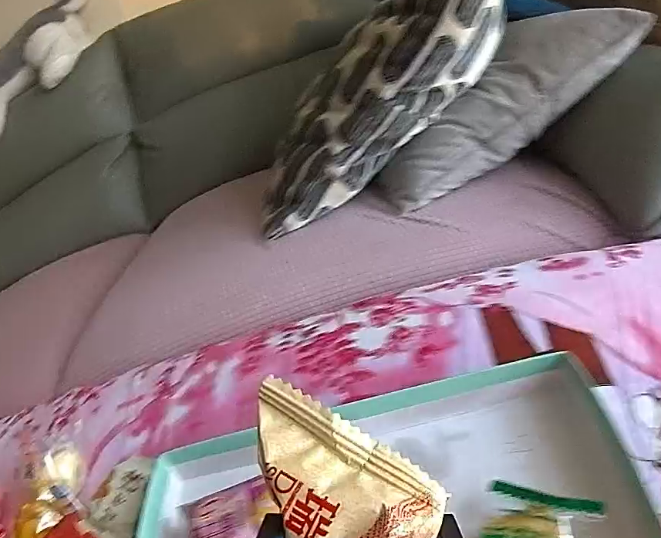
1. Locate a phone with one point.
I can't find the phone in this picture.
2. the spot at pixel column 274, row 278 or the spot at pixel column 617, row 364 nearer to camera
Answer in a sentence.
Pretty sure it's the spot at pixel column 617, row 364.
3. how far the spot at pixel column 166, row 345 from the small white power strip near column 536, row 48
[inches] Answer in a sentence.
I can't spot any small white power strip.
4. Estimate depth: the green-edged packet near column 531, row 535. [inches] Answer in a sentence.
Its depth is about 7.3 inches.
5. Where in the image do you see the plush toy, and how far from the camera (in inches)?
column 12, row 66, 38.5 inches
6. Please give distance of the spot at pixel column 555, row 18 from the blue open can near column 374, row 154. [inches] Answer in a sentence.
I don't see a blue open can.
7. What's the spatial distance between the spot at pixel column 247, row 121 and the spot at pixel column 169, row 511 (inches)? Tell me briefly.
Estimated: 32.3 inches.
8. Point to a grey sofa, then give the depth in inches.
column 35, row 111, 38.9 inches
